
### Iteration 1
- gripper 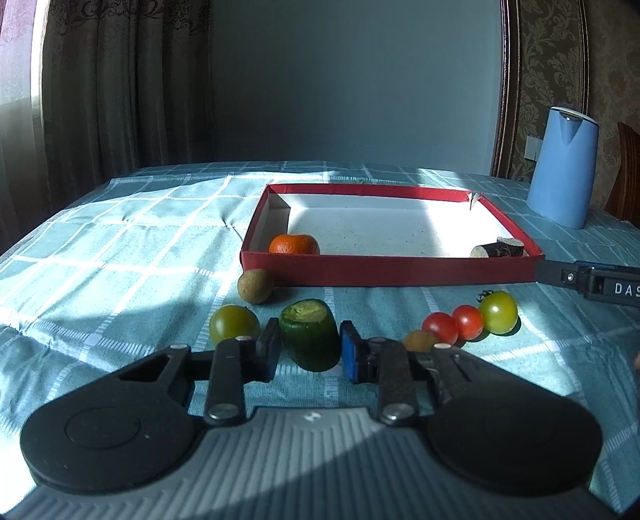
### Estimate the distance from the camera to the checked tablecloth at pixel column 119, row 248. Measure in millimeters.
Its depth is about 303 mm.

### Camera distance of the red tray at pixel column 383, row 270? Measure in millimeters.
Close to 248 mm.

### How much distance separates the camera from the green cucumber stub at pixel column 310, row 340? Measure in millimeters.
Looks like 133 mm.


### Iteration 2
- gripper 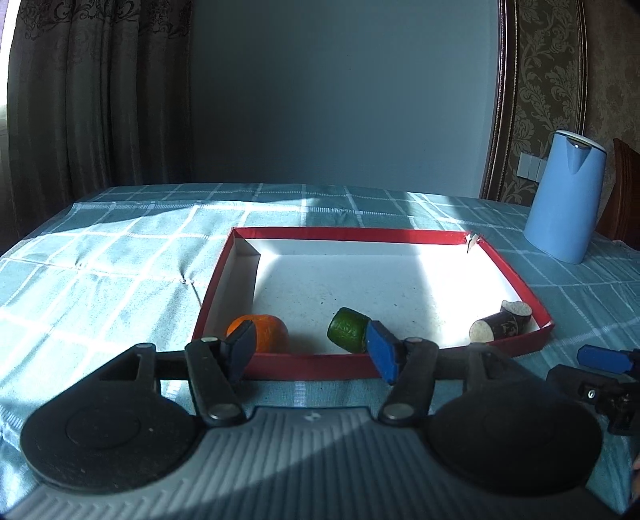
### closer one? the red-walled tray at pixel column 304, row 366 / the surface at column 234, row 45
The red-walled tray at pixel column 304, row 366 is closer to the camera.

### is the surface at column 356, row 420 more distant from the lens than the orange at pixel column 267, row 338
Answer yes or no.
no

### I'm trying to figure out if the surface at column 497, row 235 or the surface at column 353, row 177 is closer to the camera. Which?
That's the surface at column 497, row 235.

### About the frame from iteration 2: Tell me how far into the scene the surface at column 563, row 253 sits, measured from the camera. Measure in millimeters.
399 mm from the camera.

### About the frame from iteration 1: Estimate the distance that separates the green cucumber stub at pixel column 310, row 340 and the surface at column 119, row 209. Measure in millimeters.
About 429 mm.

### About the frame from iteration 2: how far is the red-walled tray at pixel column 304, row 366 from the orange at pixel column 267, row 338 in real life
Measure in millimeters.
Around 31 mm, point to point.

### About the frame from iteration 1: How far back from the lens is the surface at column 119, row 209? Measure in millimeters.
Close to 406 mm.

